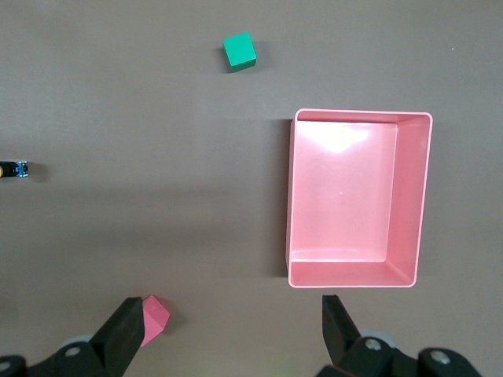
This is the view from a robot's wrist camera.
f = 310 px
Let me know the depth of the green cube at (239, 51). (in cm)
Close to 54 cm.
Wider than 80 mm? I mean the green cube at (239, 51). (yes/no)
No.
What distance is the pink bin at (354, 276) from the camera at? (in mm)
Close to 597 mm.
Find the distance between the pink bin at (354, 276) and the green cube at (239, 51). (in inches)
The distance is about 19 in.
